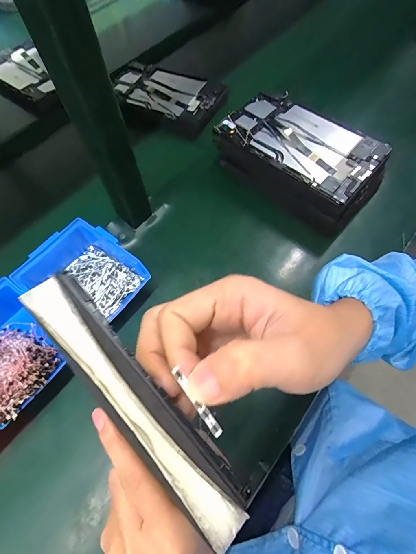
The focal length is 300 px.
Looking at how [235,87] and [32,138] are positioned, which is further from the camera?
[235,87]

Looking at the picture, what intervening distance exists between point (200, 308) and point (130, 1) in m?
1.37

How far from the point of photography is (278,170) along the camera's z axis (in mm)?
453

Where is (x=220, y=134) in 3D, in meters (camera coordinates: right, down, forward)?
(0.019, -0.231, 0.490)

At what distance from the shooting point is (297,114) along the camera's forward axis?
1.659 ft

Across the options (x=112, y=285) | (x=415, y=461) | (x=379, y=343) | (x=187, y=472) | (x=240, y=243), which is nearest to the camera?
(x=187, y=472)

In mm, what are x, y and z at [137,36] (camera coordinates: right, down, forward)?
(-270, -921, 1156)

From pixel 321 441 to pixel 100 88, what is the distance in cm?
54.0

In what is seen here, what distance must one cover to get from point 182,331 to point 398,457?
28.0cm

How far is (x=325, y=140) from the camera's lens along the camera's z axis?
1.555 ft

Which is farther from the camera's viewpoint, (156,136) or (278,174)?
(156,136)

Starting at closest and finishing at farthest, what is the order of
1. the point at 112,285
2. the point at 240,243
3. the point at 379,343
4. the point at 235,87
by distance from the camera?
the point at 379,343
the point at 112,285
the point at 240,243
the point at 235,87

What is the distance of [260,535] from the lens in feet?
1.29

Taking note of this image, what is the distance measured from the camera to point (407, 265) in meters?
0.30

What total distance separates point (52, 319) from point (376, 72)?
819 mm

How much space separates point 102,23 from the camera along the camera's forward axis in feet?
3.78

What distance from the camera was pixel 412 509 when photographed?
26.0cm

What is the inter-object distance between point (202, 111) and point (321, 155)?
10.94 inches

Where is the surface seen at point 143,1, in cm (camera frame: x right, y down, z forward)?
(-22.4, -95.8, 104.9)

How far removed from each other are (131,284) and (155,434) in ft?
0.99

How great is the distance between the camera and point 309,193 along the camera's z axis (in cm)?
43.8

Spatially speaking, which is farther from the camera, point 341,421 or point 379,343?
point 341,421

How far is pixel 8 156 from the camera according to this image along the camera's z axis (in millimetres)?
614
